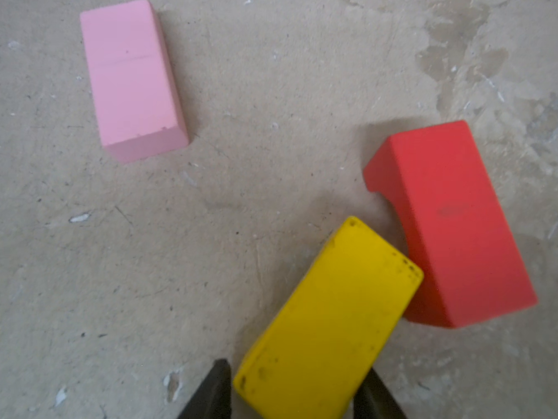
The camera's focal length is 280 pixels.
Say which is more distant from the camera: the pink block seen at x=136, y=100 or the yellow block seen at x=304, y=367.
the pink block

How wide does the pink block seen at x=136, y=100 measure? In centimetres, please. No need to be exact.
approximately 3 centimeters

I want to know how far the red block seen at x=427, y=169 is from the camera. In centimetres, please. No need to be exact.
approximately 9 centimeters

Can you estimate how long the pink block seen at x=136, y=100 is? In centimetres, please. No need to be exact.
approximately 6 centimeters

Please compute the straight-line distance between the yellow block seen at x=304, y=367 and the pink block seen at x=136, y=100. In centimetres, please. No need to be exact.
approximately 11 centimeters

